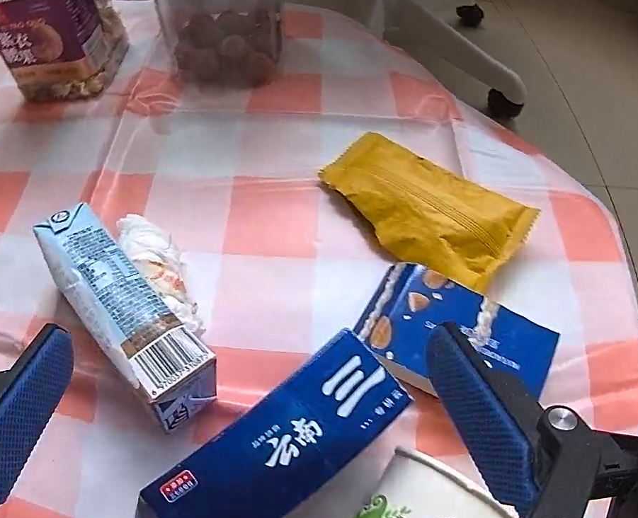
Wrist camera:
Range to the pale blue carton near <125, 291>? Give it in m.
about 0.177 m

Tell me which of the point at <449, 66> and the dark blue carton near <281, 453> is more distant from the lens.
the point at <449, 66>

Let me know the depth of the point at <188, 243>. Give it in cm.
about 25.4 cm

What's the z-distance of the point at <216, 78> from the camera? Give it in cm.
about 31.7 cm

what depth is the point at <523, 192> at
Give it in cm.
about 27.5 cm

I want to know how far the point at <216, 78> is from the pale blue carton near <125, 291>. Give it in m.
about 0.211 m

